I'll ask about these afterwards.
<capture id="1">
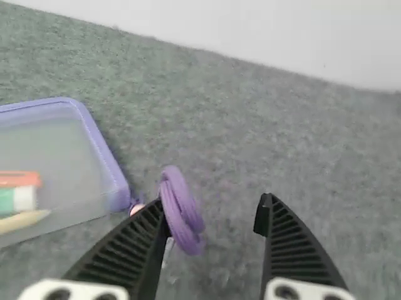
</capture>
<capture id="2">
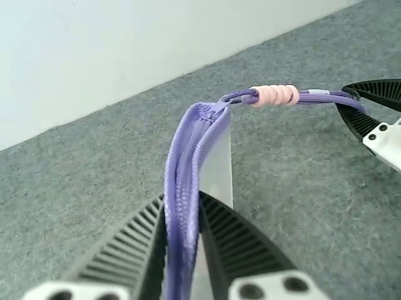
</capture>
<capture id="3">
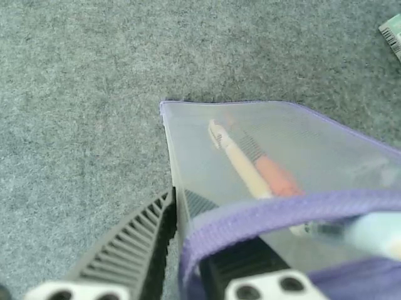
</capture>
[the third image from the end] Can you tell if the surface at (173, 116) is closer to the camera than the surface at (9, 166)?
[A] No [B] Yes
[A]
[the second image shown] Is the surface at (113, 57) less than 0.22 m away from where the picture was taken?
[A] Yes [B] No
[B]
